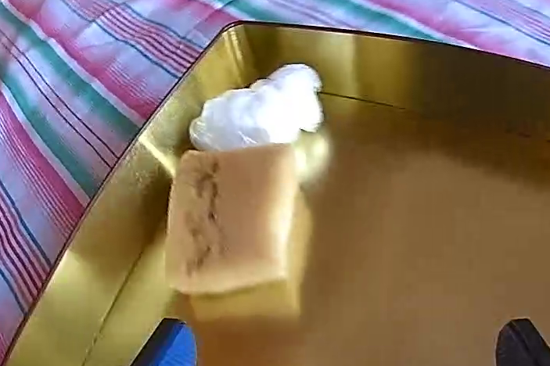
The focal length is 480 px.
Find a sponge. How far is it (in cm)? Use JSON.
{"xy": [231, 200], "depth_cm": 21.6}
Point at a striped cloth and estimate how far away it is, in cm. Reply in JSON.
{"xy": [40, 27], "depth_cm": 38.3}
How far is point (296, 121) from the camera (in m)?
0.252
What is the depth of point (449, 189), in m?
0.248
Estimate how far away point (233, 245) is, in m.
0.207
